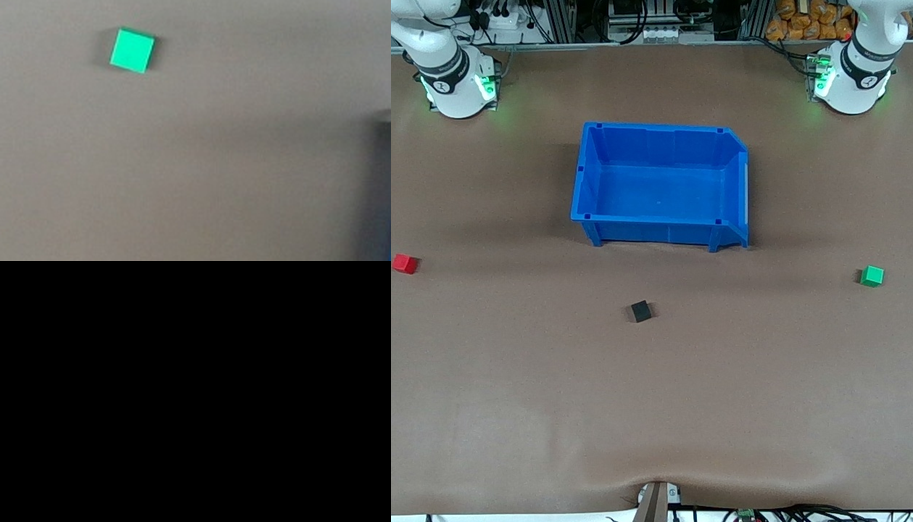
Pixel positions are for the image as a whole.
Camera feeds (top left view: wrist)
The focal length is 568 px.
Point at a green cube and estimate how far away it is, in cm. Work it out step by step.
Location: (133, 51)
Edges: (127, 70), (137, 32)
Apparent size = √((137 − 127)² + (70 − 32)²) = 39 px
True size ≈ 3.8 cm
Distance from the camera = focal length × true size ÷ apparent size = 568 × 3.8 ÷ 39 = 55.3 cm
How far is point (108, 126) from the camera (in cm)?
59.8
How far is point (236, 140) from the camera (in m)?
0.597
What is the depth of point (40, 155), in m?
0.610
